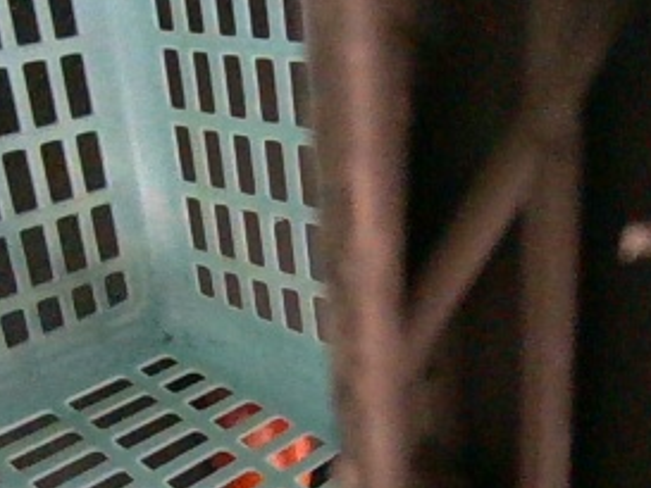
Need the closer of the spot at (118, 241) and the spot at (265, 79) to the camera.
spot at (265, 79)
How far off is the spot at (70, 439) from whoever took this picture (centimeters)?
32.4
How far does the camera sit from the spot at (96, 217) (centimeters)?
34.3
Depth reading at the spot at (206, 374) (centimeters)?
35.3
